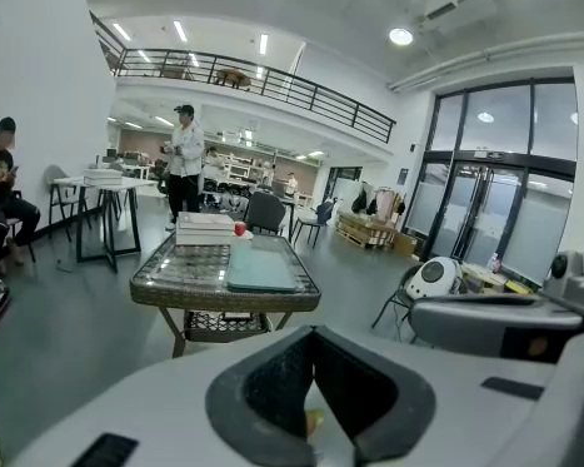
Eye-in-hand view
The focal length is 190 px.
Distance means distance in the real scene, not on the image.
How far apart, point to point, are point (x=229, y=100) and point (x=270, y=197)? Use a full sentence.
Taking depth into account, point (x=229, y=100) and point (x=270, y=197) are 341 centimeters apart.
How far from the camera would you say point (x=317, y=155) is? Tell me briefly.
The depth of point (x=317, y=155) is 640 centimeters.
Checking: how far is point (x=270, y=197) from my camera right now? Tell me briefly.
From the lens, point (x=270, y=197) is about 204 centimeters away.
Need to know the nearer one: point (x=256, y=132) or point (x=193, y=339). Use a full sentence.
Of point (x=193, y=339) and point (x=256, y=132), the one nearer the lens is point (x=193, y=339).
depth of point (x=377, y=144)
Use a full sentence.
The estimated depth of point (x=377, y=144) from the camera is 472 centimeters.
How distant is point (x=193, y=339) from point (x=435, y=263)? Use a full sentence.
Point (x=193, y=339) lies at a distance from point (x=435, y=263) of about 160 centimeters.
